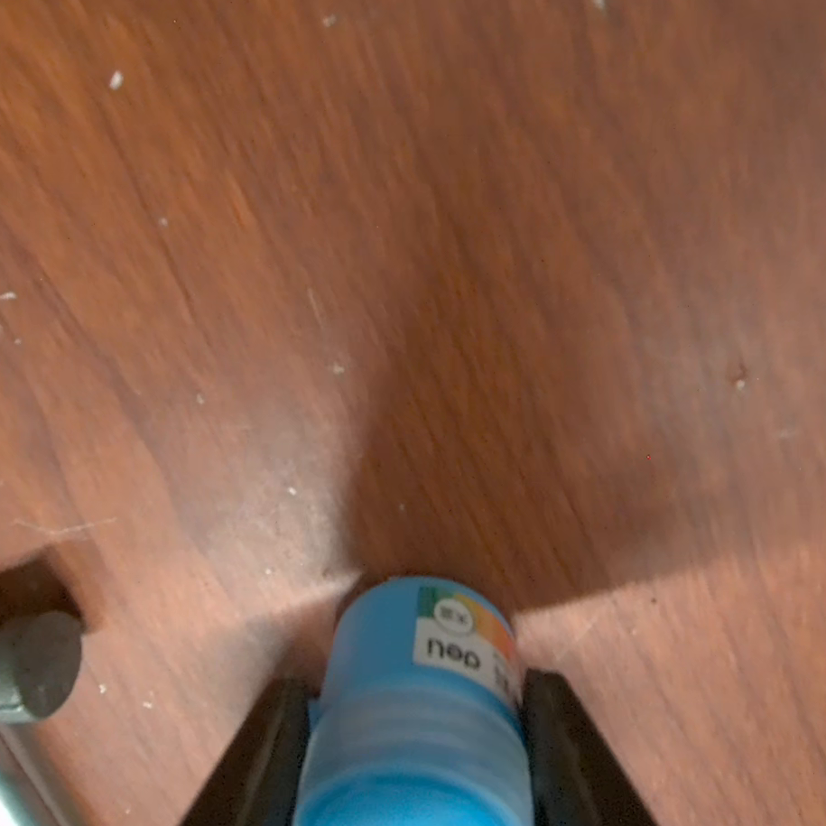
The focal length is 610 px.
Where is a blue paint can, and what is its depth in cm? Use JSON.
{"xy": [415, 790], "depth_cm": 7.1}
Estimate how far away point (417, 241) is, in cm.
7.9
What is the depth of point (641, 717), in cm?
10.7
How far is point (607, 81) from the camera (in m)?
0.07
